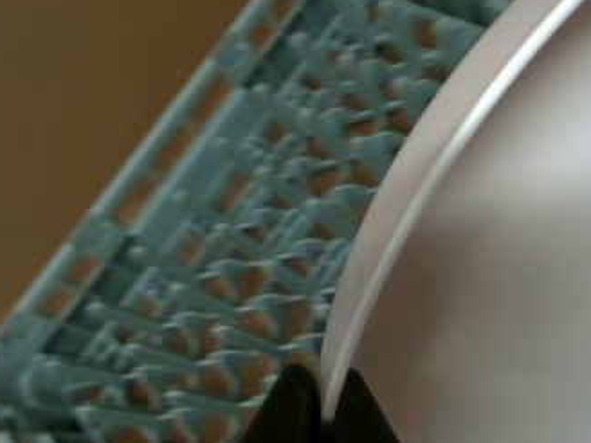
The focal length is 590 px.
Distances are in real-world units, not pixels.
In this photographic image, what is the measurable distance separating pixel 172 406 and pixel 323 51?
0.332 metres

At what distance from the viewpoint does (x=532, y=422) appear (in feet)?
0.424

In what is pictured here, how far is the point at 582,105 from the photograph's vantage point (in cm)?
10.3

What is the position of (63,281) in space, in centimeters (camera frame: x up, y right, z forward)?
(-4.8, -18.7, 48.7)

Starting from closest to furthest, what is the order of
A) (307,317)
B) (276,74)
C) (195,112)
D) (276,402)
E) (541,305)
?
1. (276,402)
2. (541,305)
3. (307,317)
4. (195,112)
5. (276,74)

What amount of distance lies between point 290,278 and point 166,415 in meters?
0.145

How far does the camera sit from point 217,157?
1.718ft

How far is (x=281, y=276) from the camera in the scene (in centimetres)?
47.6

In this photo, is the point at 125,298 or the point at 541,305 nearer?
the point at 541,305

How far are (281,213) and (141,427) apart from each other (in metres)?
0.204

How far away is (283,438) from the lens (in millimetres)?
71

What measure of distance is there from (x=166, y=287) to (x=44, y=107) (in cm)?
18.9

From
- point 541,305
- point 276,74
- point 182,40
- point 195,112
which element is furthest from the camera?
point 182,40

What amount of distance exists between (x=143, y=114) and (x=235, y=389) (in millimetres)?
283

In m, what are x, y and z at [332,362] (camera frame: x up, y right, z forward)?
(-0.019, 0.005, 0.078)

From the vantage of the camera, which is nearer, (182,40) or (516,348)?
(516,348)

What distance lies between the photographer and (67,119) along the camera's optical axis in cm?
52.9

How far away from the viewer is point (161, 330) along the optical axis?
19.82 inches

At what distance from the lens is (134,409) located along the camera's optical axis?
0.487 metres

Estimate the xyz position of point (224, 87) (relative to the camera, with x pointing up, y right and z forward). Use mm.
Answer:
(117, -61, 505)

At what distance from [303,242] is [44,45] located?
27.0cm

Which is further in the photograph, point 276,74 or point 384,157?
point 276,74

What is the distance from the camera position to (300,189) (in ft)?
1.626
